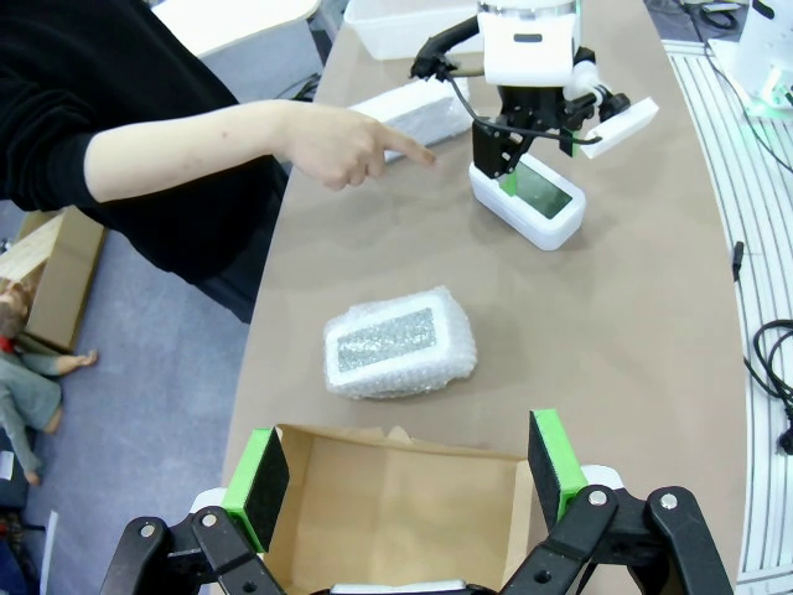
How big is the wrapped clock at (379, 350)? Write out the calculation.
Real size ≈ 15.2 cm
Edges: (325, 362), (471, 331)
Apparent size = √((471 - 325)² + (362 - 331)²) = 149 px
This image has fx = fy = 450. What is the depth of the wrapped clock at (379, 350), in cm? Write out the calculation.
Distance = focal length × real size / apparent size = 450 × 15.2 / 149 = 45.9 cm
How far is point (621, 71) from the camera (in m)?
0.566
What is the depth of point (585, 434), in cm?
41.5
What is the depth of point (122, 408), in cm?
180.0
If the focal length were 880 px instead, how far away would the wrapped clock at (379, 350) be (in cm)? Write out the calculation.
Distance = focal length × real size / apparent size = 880 × 15.2 / 149 = 89.8 cm
